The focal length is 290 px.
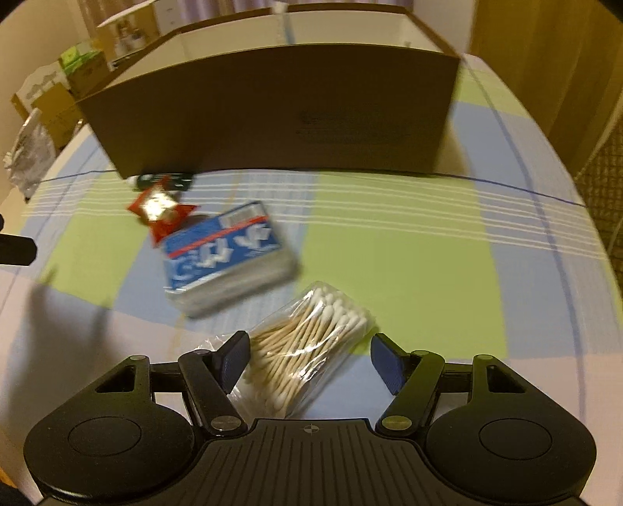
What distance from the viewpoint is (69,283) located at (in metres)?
0.210

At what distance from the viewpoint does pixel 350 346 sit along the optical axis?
142 millimetres

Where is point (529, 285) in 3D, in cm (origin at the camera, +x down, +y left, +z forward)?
(1.2, -16.9, 17.9)

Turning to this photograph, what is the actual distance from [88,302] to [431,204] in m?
0.307

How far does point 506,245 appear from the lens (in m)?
0.200

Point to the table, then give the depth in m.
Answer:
[409,249], 0.204 m

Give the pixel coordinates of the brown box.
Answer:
(273, 113)

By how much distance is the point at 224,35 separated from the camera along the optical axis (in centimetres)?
31.5

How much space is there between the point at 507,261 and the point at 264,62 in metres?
0.235

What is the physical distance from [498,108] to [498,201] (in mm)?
221

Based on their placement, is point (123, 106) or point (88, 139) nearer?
point (123, 106)

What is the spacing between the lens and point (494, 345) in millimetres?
160

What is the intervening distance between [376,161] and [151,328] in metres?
0.226

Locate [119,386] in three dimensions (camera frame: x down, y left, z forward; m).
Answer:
(0.036, 0.059, 0.070)

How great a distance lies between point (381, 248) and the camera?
0.677 ft

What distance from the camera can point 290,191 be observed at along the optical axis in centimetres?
24.4

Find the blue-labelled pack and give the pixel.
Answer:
(228, 257)

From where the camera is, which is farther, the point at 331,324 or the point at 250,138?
the point at 250,138

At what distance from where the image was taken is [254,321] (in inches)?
7.21

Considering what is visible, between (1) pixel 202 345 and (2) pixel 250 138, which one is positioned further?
(2) pixel 250 138
